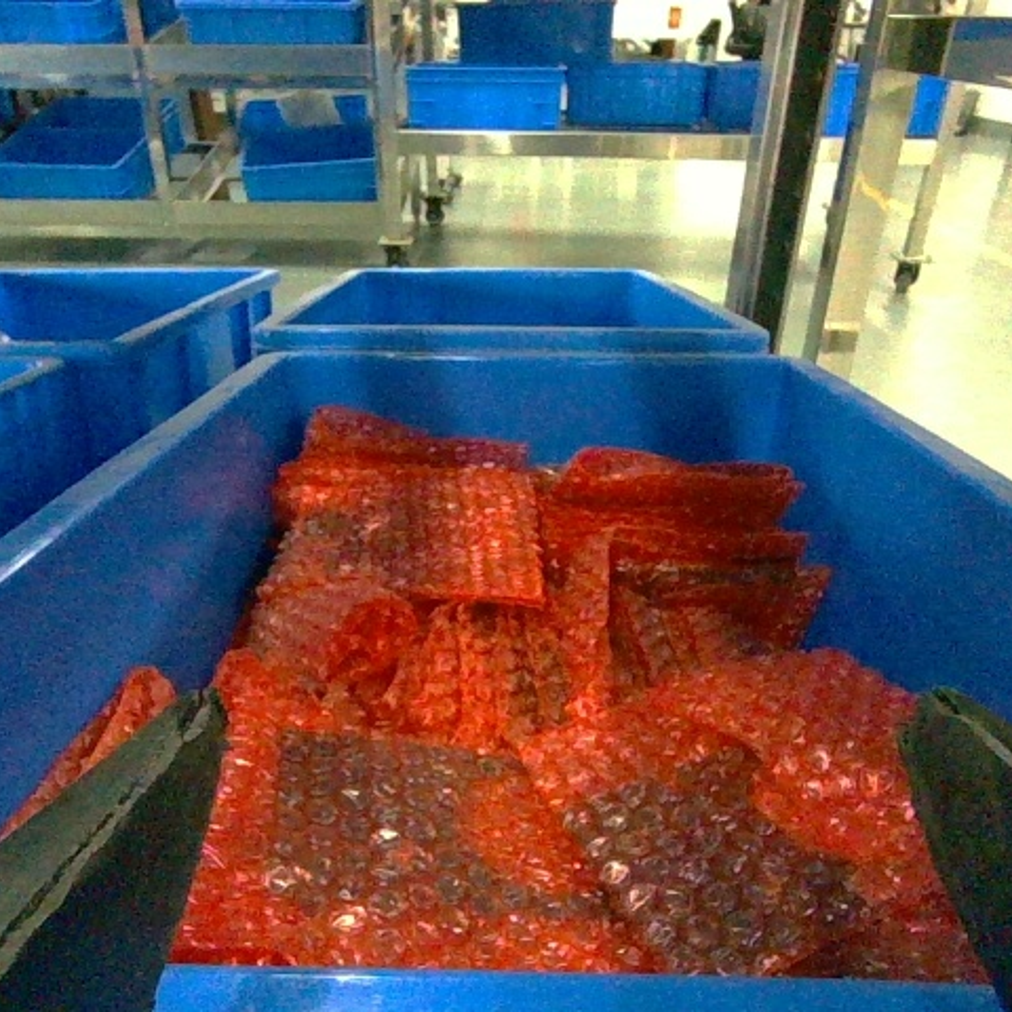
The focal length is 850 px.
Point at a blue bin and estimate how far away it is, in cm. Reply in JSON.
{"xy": [372, 310], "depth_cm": 95.2}
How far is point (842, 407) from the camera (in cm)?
45.4
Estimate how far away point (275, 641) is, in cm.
35.9
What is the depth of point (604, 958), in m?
0.212
